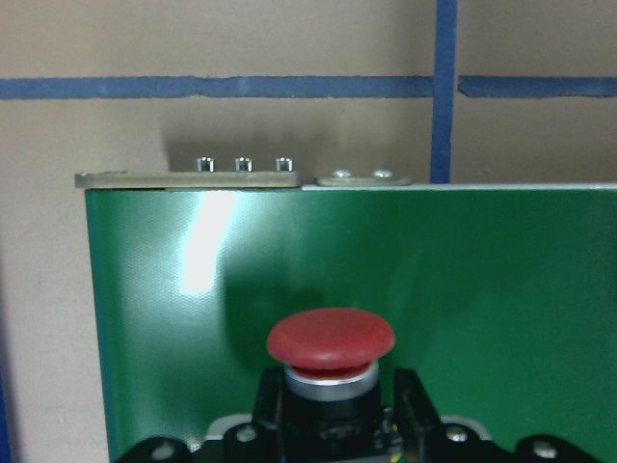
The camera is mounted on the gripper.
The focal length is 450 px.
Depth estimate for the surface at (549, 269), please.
165 mm
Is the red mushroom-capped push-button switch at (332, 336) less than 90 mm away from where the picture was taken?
nope
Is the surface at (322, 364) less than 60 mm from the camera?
nope
